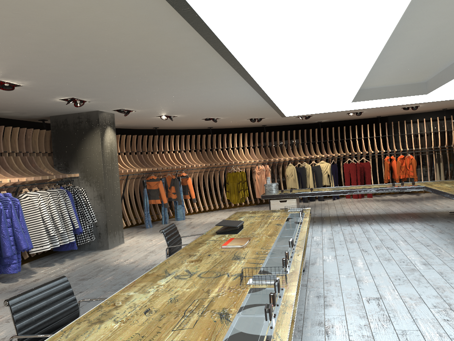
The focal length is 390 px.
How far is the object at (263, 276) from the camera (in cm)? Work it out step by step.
Edge pixels: (239, 276), (286, 274)
Physical span ~ 30.5 cm
Span in pixels = sqrt((286 - 239)**2 + (276 - 274)**2) = 47 px
Distance from the camera = focal length * physical span / span in pixels = 390 * 30.5 / 47 = 253.1 cm
